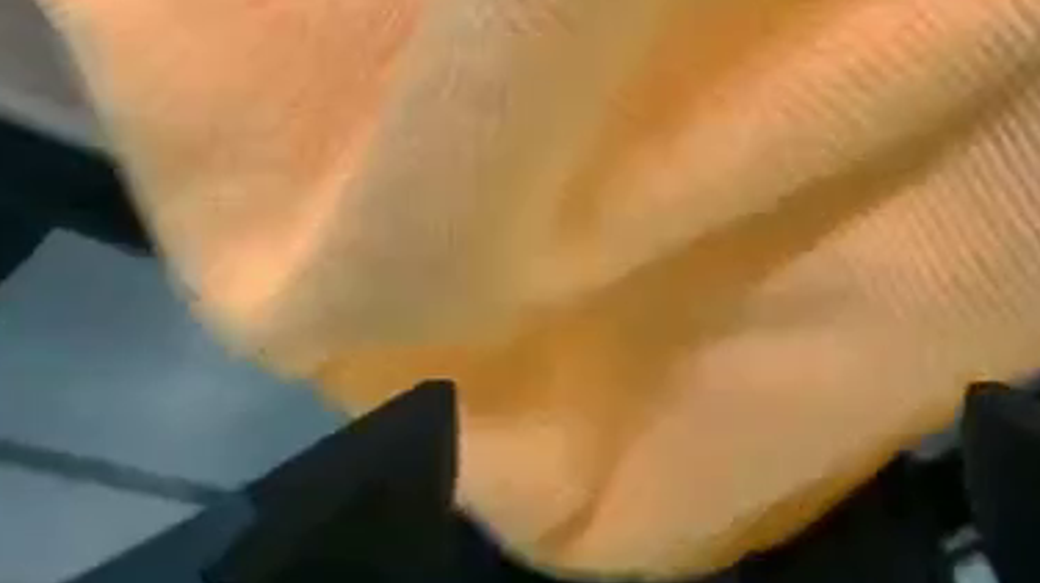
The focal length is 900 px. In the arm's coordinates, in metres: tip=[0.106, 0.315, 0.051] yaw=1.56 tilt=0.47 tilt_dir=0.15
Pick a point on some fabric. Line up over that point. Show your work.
Fabric: at (695, 103)
Spot straight below the gripper: (706, 257)
Offset right in the image ~ -0.002 m
Offset up in the image ~ 0.024 m
Image right, in the arm's axes = (cos(yaw), sin(yaw)) = (cos(1.56), sin(1.56)) = (0.011, 1.000)
Image up, in the arm's axes = (-sin(yaw), cos(yaw)) = (-1.000, 0.011)
Move = offset right * image right + offset up * image up = -0.002 * (0.011, 1.000) + 0.024 * (-1.000, 0.011) = (-0.024, -0.002) m
Target = tip + move = (0.106, 0.315) + (-0.024, -0.002) = (0.082, 0.313) m
Length of the move = sqrt((-0.024)**2 + (-0.002)**2) = 0.024 m
Lined up to begin with (within 0.02 m)? 0.024 >= 0.02, so no
